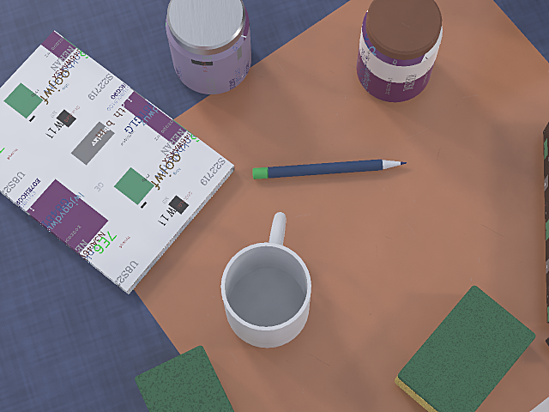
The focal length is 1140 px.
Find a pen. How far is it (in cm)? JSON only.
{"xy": [323, 168], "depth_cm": 103.1}
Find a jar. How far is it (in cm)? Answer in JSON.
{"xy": [398, 48], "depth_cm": 96.2}
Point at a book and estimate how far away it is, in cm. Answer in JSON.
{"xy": [100, 162], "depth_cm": 103.1}
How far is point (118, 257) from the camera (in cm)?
100.4
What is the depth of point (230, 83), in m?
1.05
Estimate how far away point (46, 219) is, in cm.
101.5
